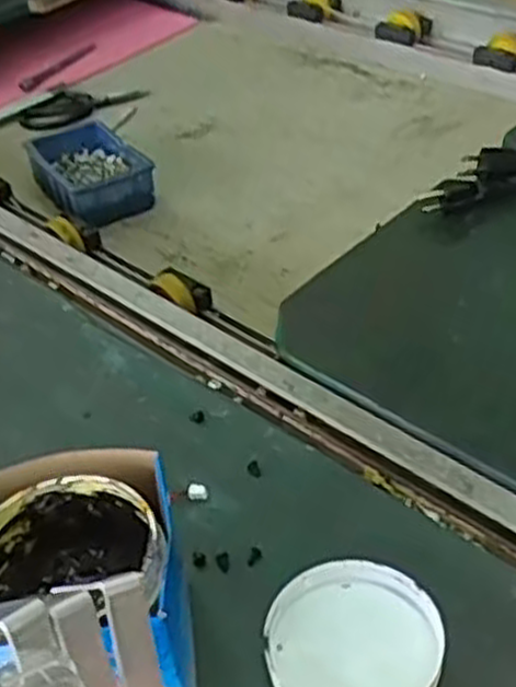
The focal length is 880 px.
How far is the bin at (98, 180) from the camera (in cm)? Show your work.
Endpoints: (44, 194), (151, 159)
Actual size ≈ 12.0 cm
Apparent size = √((151 - 44)² + (194 - 159)²) = 113 px
Distance = focal length × actual size / apparent size = 880 × 12.0 / 113 = 93.5 cm
